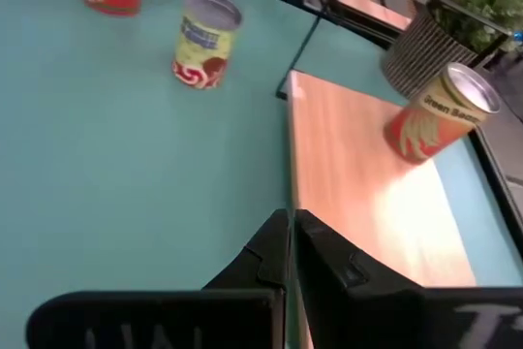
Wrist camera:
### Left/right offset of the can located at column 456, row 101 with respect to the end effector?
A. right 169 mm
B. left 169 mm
A

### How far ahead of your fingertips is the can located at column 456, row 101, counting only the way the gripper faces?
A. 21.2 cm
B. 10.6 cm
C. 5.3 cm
A

